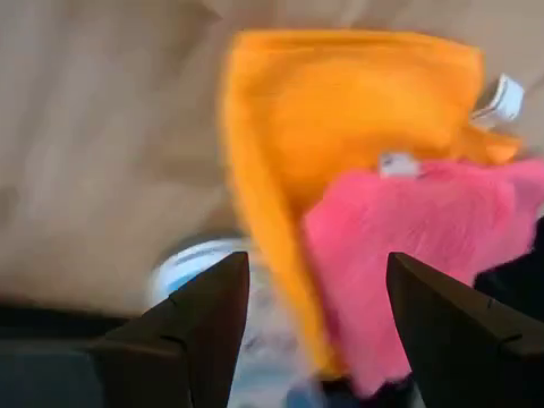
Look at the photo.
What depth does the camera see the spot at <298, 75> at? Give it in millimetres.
147 millimetres or so.
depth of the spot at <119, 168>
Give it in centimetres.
Depth: 16.7 centimetres.
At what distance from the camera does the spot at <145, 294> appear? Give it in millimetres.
Somewhere near 234 millimetres.
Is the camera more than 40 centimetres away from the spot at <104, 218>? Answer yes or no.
no
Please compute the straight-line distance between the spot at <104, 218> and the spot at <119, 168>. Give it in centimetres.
I get 3.3 centimetres.
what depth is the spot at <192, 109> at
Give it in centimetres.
Somewhere near 15.5 centimetres.
